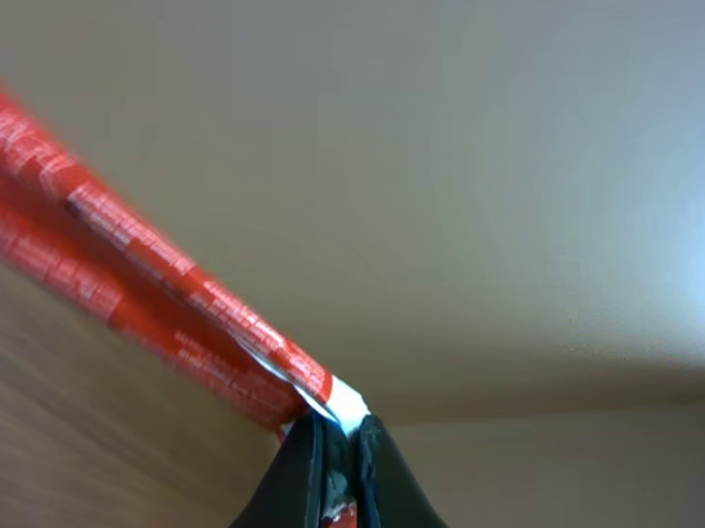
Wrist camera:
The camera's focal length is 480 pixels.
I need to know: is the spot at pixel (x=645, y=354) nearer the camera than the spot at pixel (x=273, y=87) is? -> Nope
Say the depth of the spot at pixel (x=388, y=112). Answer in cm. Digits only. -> 27.1
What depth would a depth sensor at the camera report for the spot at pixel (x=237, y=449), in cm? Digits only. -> 61.8
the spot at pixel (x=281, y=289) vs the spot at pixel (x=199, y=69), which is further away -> spot at pixel (x=281, y=289)
